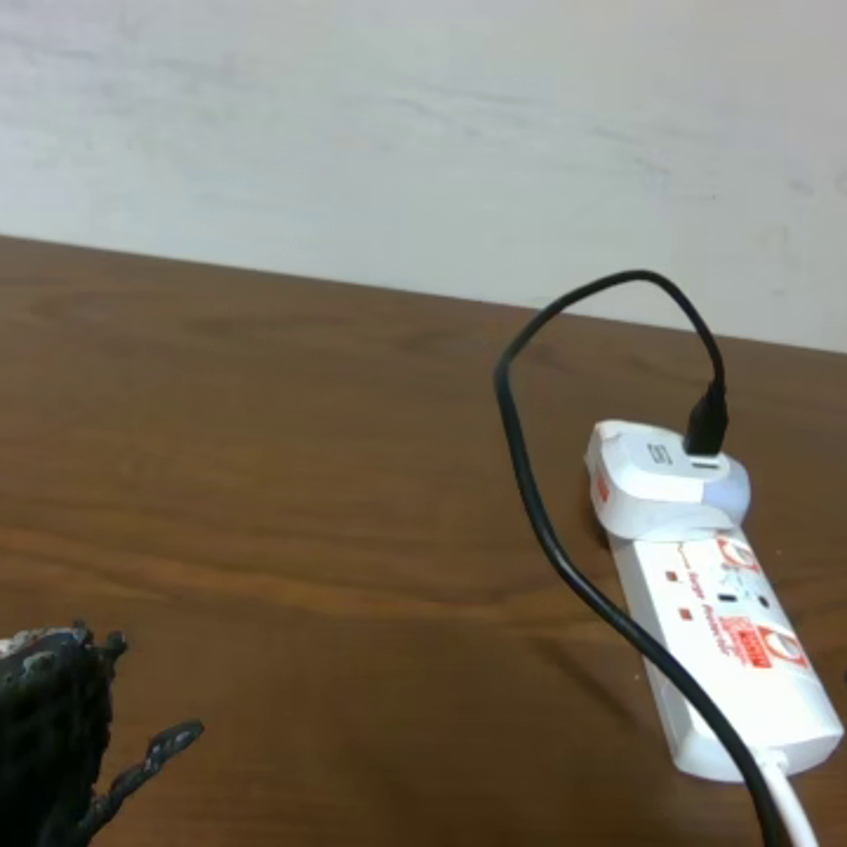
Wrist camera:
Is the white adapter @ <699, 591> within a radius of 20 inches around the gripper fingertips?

Yes

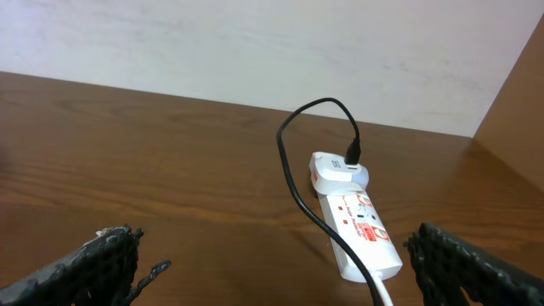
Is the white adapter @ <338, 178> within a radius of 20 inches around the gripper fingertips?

Yes

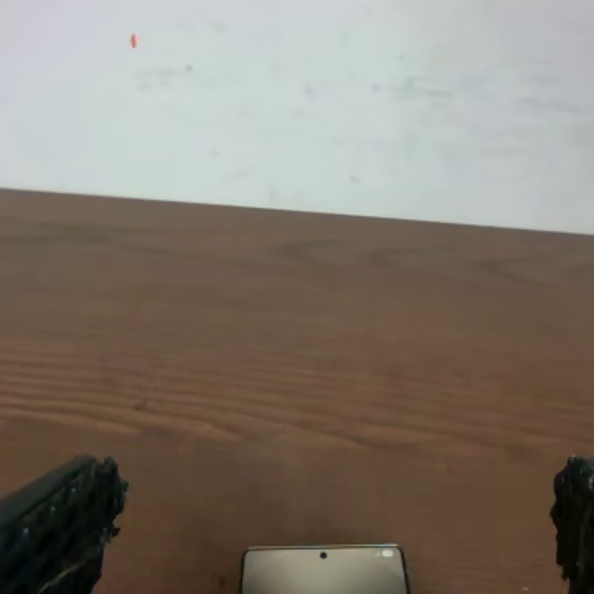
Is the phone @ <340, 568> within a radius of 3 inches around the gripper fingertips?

No

